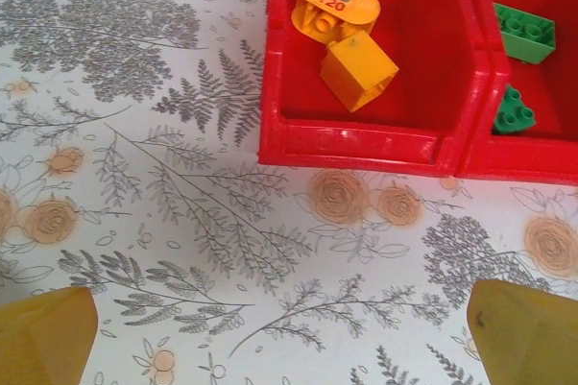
Q1. Is the tray at pixel (367, 141) at a distance of less than 200 mm from the tips of the gripper fingers? (Y/N)
A1. Y.

